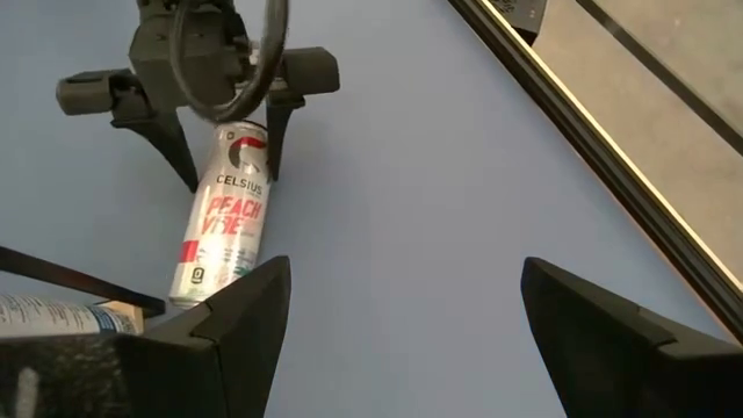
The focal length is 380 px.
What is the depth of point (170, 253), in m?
0.325
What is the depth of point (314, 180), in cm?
36.0
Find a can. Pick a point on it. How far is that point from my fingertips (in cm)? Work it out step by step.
Where the fingertips would meet: pixel (412, 272), depth ≈ 10.9 cm
Can: pixel (221, 247), depth ≈ 27.9 cm
Forward = object depth - fingertip depth = 27.9 - 10.9 = 17.0 cm
Right of the fingertips ≈ -12.7 cm
Down from the fingertips ≈ 1.1 cm
Distance = √(forward² + right² + down²) = √(17.0² + (-12.7)² + 1.1²) = 21.2 cm
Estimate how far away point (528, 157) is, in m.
0.386
